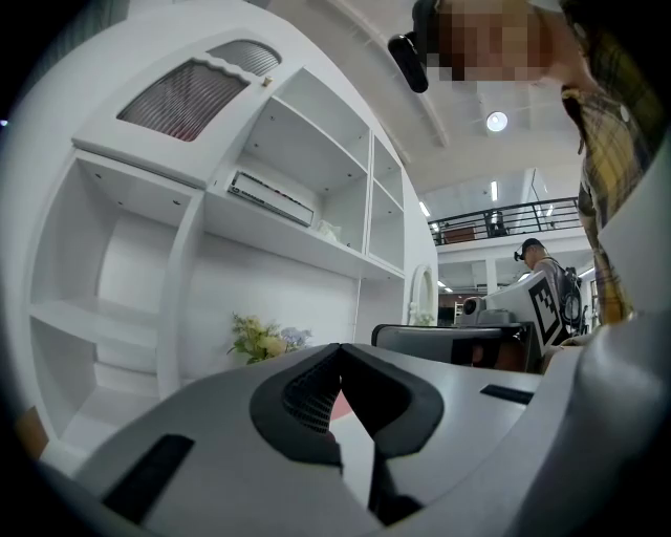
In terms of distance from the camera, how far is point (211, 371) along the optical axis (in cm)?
32.8

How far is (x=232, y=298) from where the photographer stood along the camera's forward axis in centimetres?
40.1

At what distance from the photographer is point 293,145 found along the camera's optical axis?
416 millimetres

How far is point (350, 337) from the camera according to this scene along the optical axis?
0.730 meters

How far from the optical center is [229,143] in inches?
7.89

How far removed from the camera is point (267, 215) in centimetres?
26.7

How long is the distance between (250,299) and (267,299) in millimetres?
57

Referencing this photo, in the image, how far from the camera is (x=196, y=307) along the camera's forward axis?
1.087ft

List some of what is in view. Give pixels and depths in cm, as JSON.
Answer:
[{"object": "shelf", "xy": [304, 158], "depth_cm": 47.0}]

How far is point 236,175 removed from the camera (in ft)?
0.706

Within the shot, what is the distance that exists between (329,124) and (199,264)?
0.765 m

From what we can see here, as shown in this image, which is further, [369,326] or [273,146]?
[369,326]

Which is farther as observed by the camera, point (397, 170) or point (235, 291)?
point (397, 170)

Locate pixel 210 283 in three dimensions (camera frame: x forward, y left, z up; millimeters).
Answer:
(362, 344, -42)

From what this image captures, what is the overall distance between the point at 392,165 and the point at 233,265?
0.927 meters

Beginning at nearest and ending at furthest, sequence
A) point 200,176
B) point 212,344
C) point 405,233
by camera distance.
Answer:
point 200,176 → point 212,344 → point 405,233

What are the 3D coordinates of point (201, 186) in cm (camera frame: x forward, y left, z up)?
(18.4, 20.9, 12.7)

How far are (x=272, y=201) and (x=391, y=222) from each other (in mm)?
619
